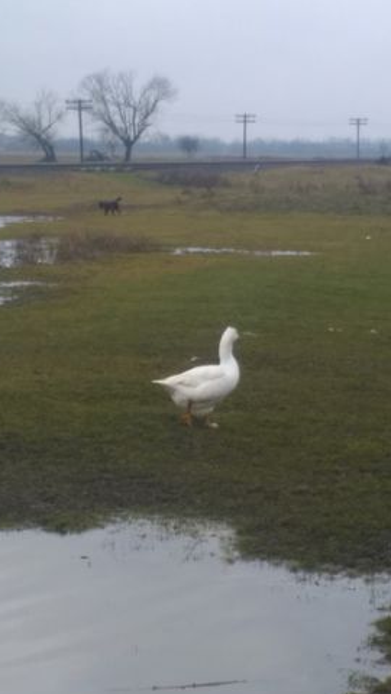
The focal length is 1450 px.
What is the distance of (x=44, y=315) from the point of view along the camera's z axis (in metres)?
20.3

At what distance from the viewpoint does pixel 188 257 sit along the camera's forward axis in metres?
30.6

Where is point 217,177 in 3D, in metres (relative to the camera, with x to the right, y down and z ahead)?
(1.04, -7.83, 67.17)

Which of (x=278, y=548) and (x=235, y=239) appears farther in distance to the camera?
(x=235, y=239)

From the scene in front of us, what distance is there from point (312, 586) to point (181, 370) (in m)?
6.78

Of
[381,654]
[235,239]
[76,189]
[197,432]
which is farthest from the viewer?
[76,189]

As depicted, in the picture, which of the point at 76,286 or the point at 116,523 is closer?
the point at 116,523

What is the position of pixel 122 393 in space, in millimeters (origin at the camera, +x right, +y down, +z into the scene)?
(-693, 439, 13751)

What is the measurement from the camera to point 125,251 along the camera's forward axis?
106 feet

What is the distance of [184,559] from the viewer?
923 cm

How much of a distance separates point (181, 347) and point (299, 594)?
866 cm

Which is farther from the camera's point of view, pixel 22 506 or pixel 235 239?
pixel 235 239

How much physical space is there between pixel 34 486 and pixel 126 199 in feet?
158

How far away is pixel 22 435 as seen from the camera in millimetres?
12134

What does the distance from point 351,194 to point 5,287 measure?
30396mm

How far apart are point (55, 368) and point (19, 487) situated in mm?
4748

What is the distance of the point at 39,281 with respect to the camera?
84.5 feet

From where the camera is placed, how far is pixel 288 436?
1203 cm

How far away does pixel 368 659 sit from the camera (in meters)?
7.54

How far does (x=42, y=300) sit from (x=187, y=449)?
11.2 m

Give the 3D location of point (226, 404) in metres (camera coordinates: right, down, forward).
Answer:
(0.29, 0.53, 13.36)

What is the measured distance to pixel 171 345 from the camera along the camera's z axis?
56.4 feet

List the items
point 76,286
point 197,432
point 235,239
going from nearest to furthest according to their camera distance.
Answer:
point 197,432 → point 76,286 → point 235,239
